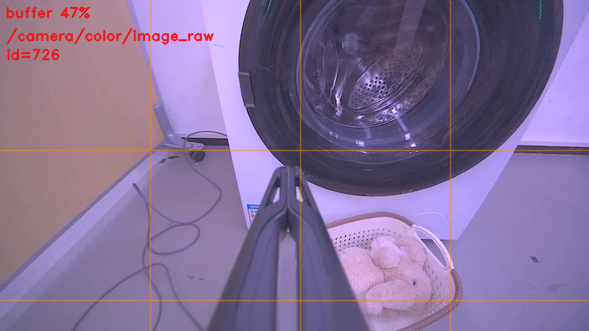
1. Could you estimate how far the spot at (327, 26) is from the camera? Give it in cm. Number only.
38.1
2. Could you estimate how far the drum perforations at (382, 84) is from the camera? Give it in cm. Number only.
45.0
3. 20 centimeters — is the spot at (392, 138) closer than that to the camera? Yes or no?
No.
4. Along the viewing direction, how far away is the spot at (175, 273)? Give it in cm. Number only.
61.8
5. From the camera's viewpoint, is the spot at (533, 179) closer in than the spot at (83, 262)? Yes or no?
No.
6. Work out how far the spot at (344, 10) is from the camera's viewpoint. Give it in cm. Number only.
36.5
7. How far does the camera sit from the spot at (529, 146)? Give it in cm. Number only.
98.8
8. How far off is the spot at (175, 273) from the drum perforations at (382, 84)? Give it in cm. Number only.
70.9
